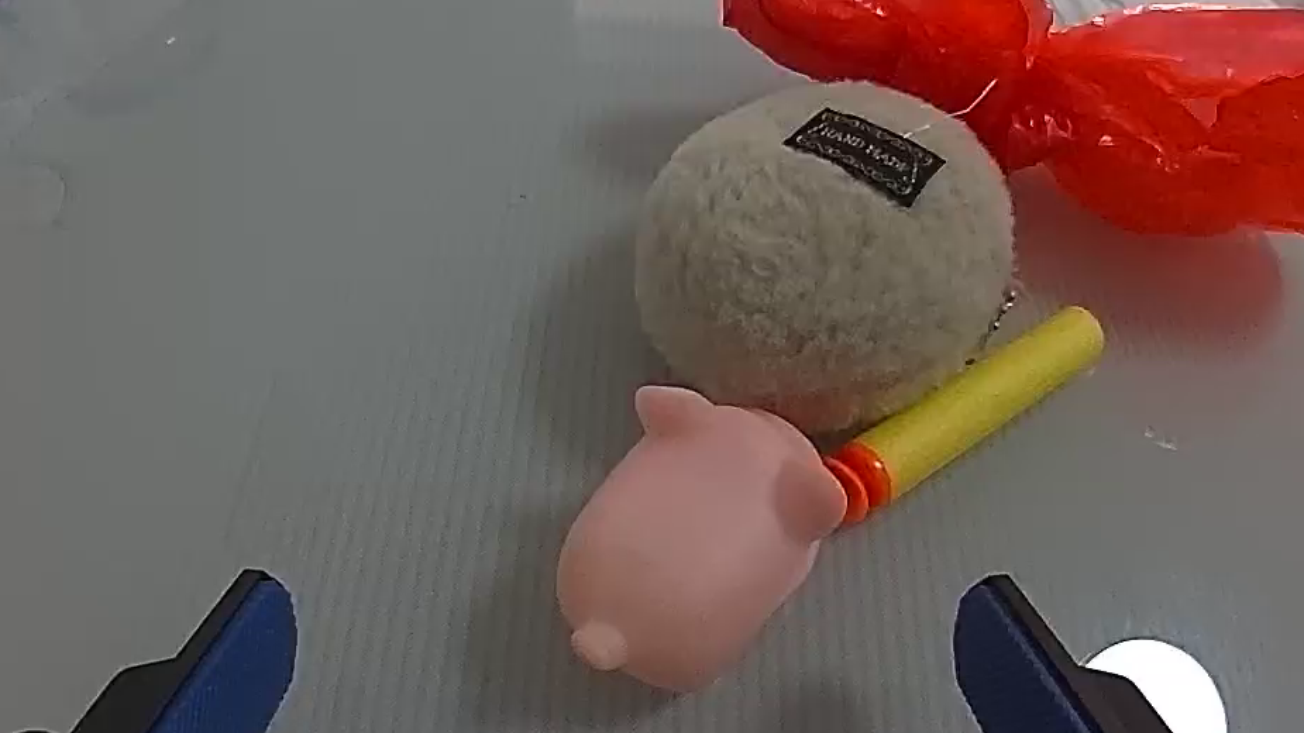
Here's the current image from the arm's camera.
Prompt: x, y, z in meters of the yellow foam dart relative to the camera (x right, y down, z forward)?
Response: 0.071, 0.007, 0.150

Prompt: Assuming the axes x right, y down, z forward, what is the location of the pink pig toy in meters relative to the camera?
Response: 0.009, 0.027, 0.115

